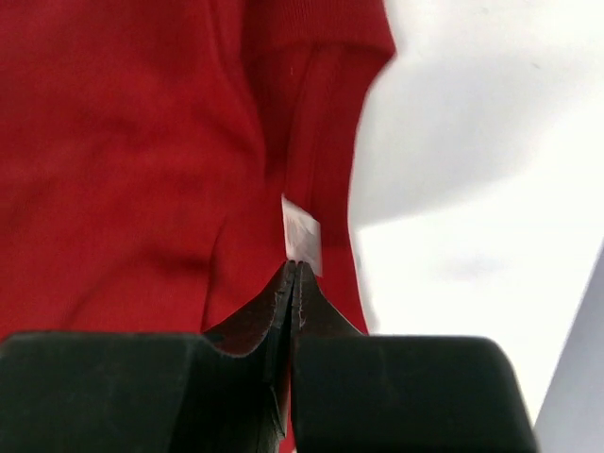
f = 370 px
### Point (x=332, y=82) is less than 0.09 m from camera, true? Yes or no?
No.

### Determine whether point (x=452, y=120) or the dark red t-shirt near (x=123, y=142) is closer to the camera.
The dark red t-shirt near (x=123, y=142).

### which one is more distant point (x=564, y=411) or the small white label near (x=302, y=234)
Point (x=564, y=411).

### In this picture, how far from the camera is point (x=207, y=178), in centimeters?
13.5 cm.

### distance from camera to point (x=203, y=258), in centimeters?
15.1 cm.

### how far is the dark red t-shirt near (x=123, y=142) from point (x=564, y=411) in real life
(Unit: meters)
0.374 m.

